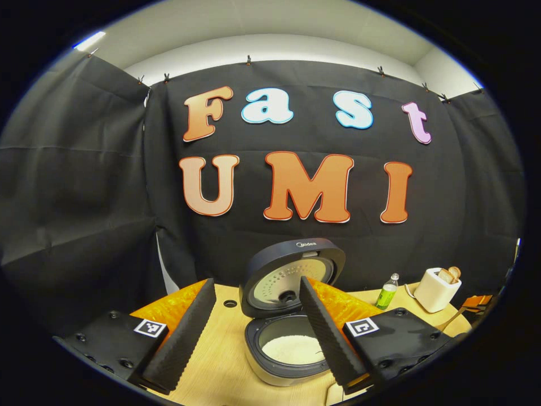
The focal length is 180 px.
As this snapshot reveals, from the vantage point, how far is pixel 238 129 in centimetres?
75.2

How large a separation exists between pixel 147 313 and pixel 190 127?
3.119ft

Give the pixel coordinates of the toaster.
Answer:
(435,288)

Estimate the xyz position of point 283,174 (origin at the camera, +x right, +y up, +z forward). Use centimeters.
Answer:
(5.4, 13.4, 73.7)

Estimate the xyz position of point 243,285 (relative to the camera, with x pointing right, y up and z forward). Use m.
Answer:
(-0.048, -0.177, 0.305)

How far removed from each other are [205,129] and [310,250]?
794 millimetres

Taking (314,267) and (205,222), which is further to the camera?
(205,222)

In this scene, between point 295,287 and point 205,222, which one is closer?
point 295,287

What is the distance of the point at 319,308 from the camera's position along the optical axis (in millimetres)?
94

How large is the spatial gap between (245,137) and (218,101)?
28.9 cm

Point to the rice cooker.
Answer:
[282,367]

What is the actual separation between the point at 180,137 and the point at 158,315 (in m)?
0.969

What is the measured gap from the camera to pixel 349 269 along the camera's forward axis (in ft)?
2.372

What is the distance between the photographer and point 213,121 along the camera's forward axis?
30.24 inches

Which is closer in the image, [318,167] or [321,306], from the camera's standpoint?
[321,306]

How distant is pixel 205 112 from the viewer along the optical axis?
0.765 metres

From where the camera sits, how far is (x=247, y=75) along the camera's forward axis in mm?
710

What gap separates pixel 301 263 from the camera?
1.125 feet

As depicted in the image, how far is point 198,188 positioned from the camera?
32.64 inches
